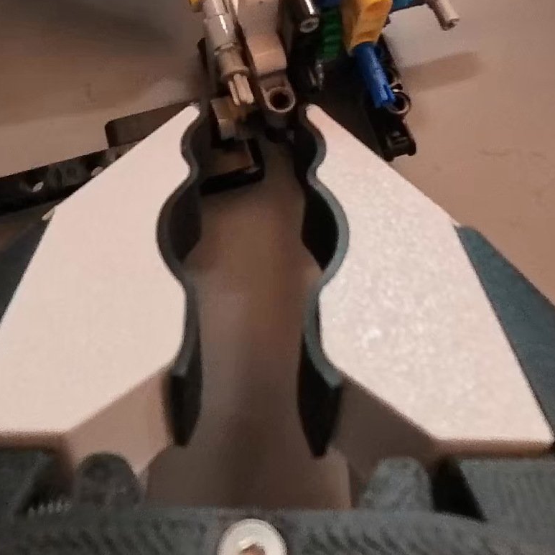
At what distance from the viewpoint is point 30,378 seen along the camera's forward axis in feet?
0.236

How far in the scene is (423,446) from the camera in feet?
0.228

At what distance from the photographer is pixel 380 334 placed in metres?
0.079

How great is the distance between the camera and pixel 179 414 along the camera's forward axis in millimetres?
78

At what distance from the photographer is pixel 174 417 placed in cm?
7.8

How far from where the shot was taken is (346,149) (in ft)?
0.365

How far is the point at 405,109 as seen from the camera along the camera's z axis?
150mm

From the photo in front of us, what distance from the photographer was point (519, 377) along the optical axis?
0.246ft
